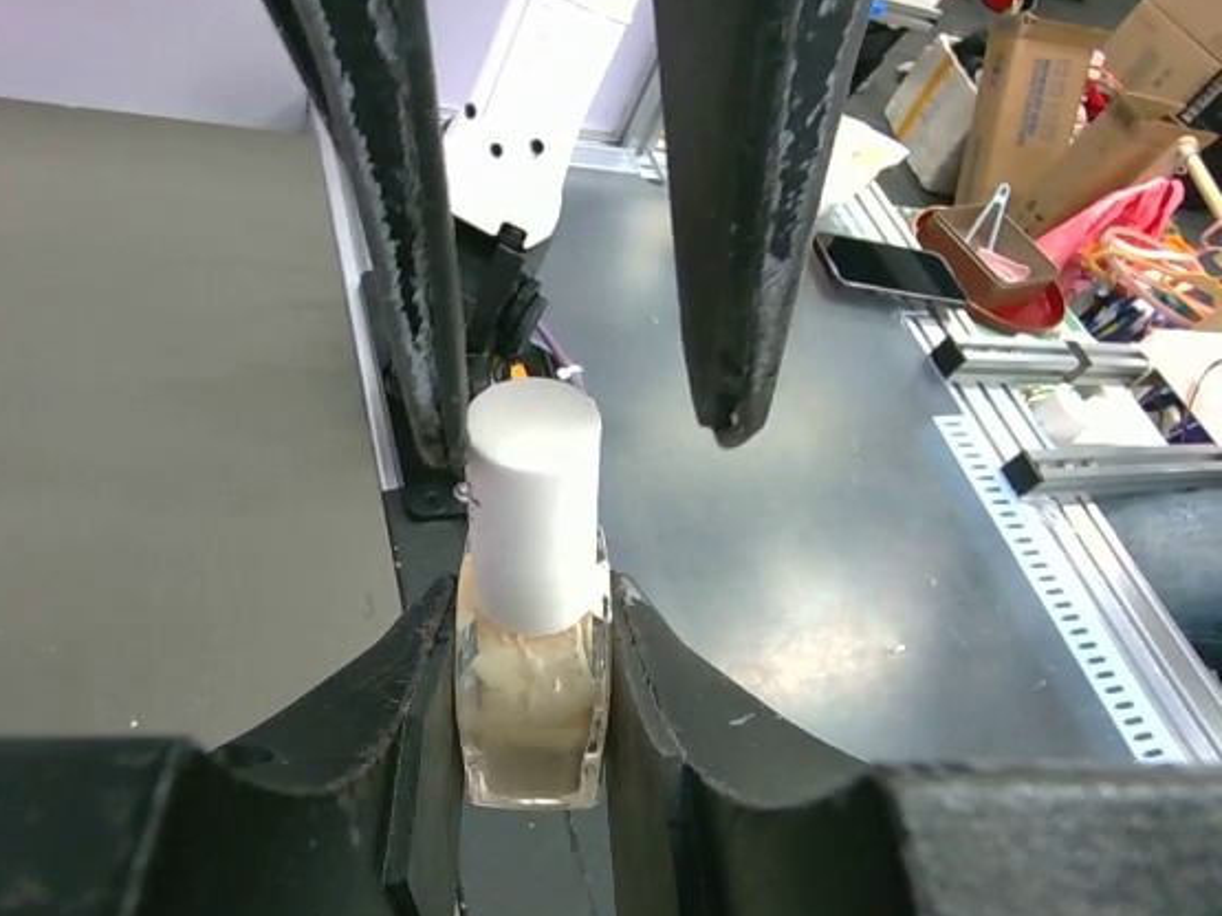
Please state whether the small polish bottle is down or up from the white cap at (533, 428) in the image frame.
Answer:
down
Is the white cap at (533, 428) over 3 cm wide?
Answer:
no
